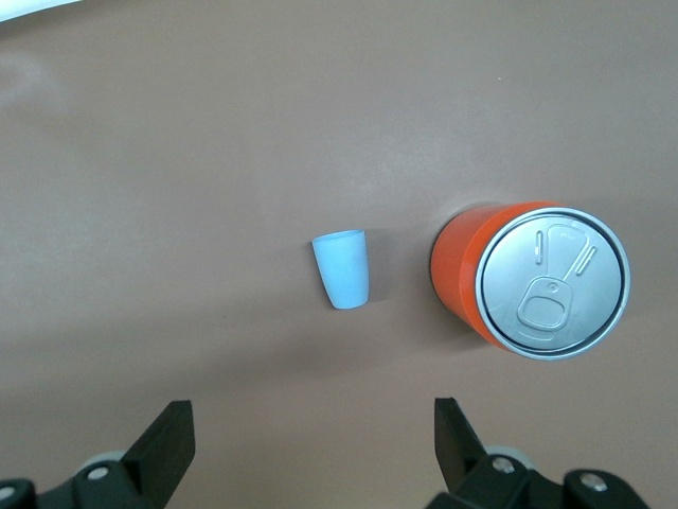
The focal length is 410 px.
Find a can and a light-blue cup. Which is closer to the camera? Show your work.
Can: at (533, 273), depth: about 43.5 cm
Light-blue cup: at (340, 251), depth: about 56.6 cm
Depths: 43.5 < 56.6
Closer to the camera: can
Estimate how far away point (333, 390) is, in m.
0.661
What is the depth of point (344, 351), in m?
0.655
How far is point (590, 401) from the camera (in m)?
0.650
